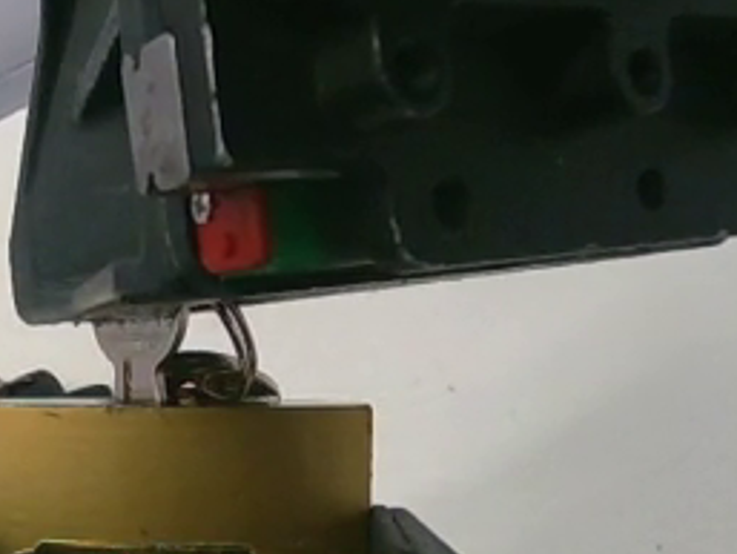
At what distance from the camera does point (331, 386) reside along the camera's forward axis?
0.372m

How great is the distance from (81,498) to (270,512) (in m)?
0.023

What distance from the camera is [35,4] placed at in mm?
609

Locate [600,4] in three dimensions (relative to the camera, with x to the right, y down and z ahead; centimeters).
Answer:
(1.4, -1.7, 7.6)

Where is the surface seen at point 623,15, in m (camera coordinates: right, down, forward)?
(0.016, -0.017, 0.078)

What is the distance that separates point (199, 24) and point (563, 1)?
0.078 ft

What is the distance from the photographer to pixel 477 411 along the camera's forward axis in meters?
0.347

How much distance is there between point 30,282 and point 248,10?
0.087 m

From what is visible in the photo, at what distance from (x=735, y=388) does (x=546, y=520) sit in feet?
0.211

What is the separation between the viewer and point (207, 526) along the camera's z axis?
13.4 centimetres

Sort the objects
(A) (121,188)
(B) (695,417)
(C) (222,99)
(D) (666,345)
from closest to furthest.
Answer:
1. (C) (222,99)
2. (A) (121,188)
3. (B) (695,417)
4. (D) (666,345)

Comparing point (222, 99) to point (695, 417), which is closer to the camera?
point (222, 99)

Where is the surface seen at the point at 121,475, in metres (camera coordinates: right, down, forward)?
(-0.030, 0.024, 0.133)

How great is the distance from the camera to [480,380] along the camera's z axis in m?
0.355

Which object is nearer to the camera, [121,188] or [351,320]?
[121,188]

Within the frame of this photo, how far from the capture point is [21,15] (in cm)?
60.9

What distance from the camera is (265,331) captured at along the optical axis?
0.400 meters

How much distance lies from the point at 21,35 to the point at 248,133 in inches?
23.40

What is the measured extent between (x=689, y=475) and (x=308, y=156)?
10.44 inches

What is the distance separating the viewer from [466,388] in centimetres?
35.4

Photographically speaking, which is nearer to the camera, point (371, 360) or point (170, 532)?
point (170, 532)

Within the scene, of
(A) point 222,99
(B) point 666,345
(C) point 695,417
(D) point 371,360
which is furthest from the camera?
(D) point 371,360

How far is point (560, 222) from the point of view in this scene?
81 millimetres
